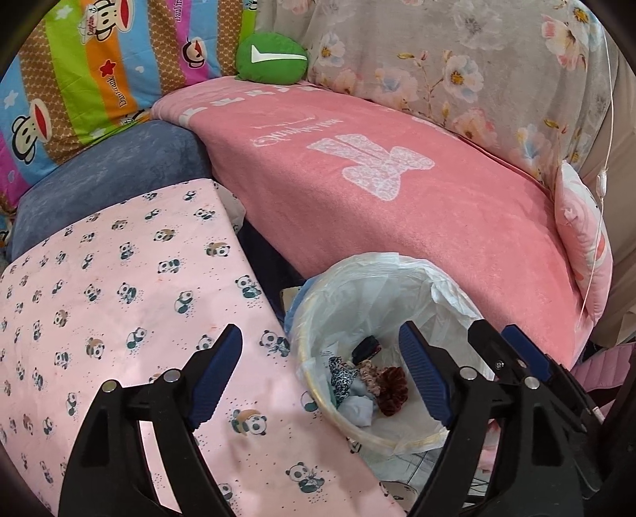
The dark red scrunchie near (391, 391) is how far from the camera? 37.7 cm
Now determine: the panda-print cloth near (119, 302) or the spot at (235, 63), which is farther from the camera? the spot at (235, 63)
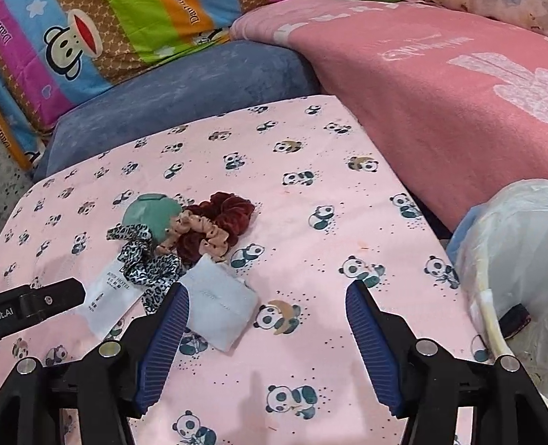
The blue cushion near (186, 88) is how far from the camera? 67.4 cm
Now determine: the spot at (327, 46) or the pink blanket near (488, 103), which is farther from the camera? the spot at (327, 46)
